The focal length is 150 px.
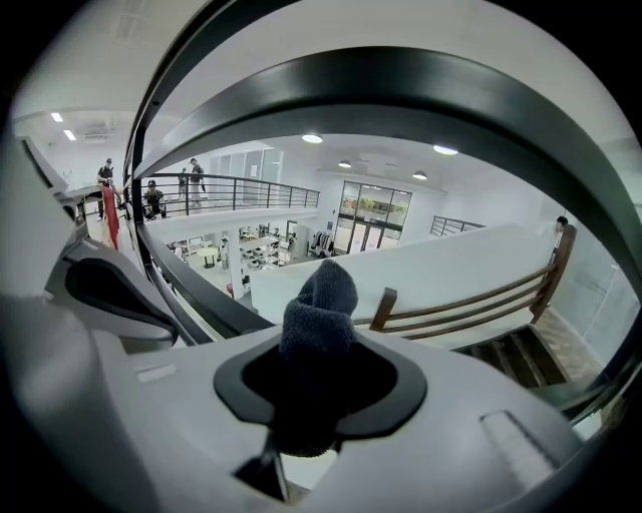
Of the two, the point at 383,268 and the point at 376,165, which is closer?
the point at 383,268

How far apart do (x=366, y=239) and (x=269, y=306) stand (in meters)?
6.515

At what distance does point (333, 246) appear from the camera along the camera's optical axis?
8418 mm

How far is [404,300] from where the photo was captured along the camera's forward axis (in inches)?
58.57

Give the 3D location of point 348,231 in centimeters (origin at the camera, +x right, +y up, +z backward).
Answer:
(134.0, 113.2, -813.2)

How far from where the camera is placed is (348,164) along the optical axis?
538.8cm

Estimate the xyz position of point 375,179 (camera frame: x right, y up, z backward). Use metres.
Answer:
(2.460, 3.476, -6.625)

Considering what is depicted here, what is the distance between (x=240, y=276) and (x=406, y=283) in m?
4.461

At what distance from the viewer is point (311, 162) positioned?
6.445 meters

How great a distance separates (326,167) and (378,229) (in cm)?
407.5

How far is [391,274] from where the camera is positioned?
58.83 inches

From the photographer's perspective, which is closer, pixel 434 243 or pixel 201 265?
pixel 434 243

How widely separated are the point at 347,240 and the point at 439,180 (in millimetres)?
5294

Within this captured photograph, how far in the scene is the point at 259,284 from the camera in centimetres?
240.2

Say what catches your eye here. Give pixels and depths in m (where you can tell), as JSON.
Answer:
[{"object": "broad dark handrail", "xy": [420, 89]}, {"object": "dark blue cloth", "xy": [319, 305]}, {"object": "hall", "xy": [256, 245], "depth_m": 4.891}, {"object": "staircase", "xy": [471, 301]}]

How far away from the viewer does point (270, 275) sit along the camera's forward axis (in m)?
2.235

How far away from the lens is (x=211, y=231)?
2.948 m

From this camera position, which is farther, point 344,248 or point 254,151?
point 344,248
